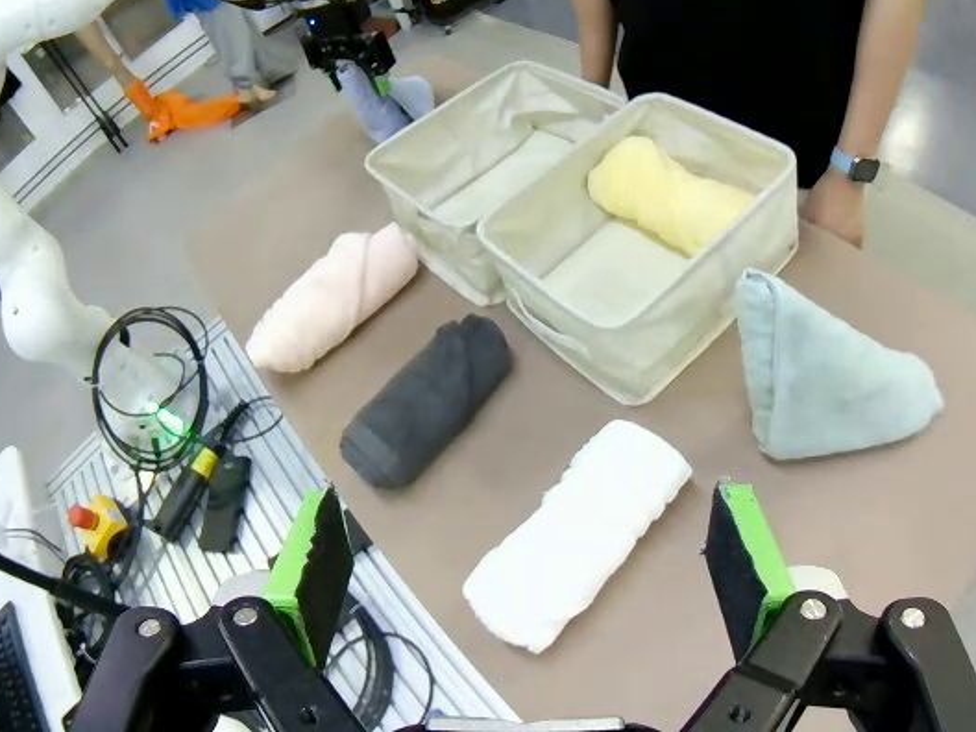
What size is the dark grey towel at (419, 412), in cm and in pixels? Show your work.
Actual size: about 20.7 cm
Edge pixels: (360, 475), (498, 328)
Size in pixels = sqrt((498 - 360)^2 + (475 - 328)^2) = 202 px
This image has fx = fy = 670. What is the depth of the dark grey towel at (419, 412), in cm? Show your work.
Distance from the camera = focal length * actual size / size in pixels = 670 * 20.7 / 202 = 68.7 cm
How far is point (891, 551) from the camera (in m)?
0.505
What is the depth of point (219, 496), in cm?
88.3
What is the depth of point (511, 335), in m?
0.760
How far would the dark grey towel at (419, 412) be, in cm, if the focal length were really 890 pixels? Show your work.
Distance from the camera = focal length * actual size / size in pixels = 890 * 20.7 / 202 = 91.2 cm
